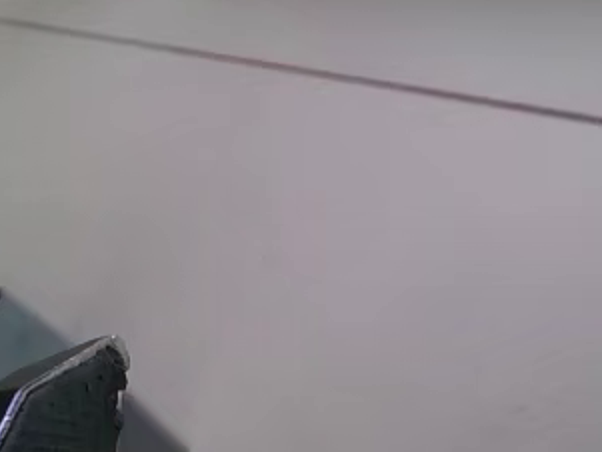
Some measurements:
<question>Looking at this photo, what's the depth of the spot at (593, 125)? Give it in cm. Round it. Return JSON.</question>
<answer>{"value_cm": 29}</answer>
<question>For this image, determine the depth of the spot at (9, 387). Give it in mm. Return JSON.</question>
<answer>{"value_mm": 79}</answer>
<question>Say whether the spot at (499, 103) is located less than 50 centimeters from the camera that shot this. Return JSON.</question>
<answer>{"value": true}</answer>
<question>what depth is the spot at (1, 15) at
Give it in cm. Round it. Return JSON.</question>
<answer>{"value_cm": 53}</answer>
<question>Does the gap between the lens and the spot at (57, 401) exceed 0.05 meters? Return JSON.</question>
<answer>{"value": true}</answer>
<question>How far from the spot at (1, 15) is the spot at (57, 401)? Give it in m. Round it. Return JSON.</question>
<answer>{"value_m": 0.50}</answer>
